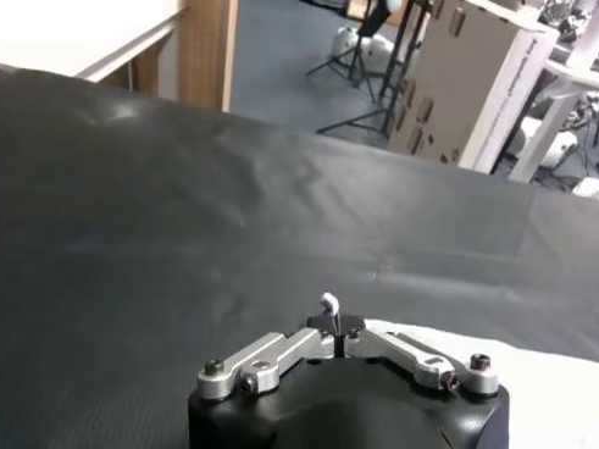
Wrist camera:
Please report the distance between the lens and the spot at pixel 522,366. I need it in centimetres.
23.6cm
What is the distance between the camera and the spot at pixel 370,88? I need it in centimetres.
320.4cm
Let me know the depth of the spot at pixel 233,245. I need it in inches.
10.7in
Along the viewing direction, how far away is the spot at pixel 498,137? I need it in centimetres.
113.8cm
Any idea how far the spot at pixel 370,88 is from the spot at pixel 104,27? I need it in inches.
112.2in
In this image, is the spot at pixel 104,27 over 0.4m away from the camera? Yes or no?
Yes
